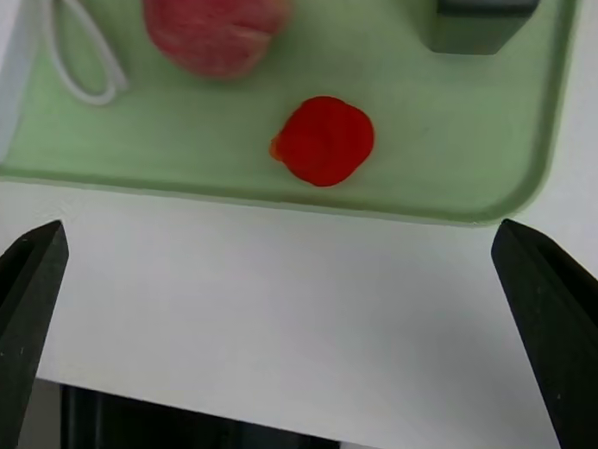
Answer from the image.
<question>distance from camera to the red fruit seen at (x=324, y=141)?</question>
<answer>Somewhere near 29.4 centimeters.</answer>
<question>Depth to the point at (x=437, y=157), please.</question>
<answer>Looks like 31.5 centimeters.</answer>
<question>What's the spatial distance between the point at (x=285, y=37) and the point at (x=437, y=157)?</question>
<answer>I'd say 10.7 centimeters.</answer>
